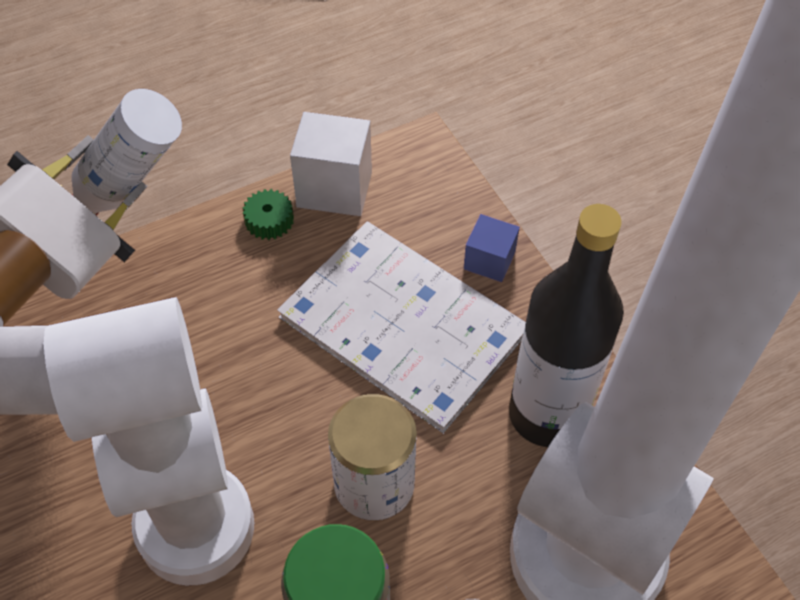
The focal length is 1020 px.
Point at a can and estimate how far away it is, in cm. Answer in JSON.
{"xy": [373, 456], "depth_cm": 83.4}
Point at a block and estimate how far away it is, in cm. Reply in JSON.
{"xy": [491, 247], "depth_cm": 103.3}
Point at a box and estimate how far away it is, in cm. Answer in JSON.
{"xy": [332, 163], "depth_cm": 104.2}
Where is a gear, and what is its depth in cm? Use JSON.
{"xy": [268, 214], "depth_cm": 108.2}
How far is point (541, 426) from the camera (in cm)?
92.7
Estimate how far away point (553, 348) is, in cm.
81.6
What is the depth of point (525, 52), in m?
2.286
